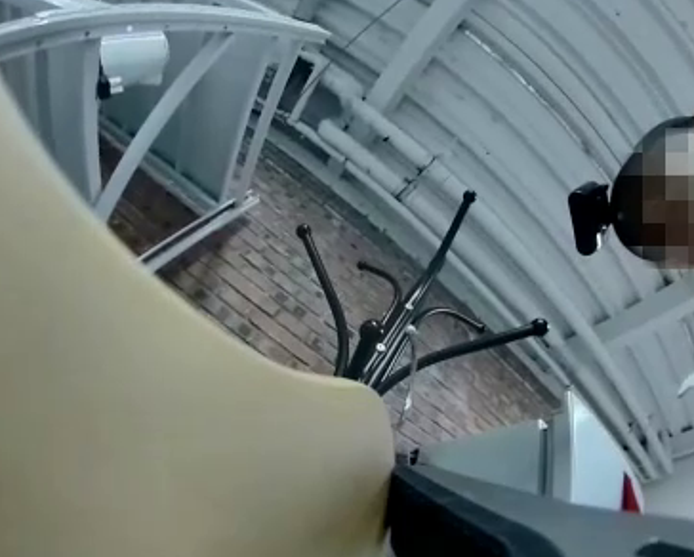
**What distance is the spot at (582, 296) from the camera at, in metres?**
1.522 metres.

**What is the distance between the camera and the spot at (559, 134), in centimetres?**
119.8 centimetres.

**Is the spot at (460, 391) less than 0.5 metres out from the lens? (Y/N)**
N.

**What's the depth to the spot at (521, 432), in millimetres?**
401 millimetres.

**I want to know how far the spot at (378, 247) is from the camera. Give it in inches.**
55.3 inches.

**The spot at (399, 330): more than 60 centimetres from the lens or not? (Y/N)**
N.

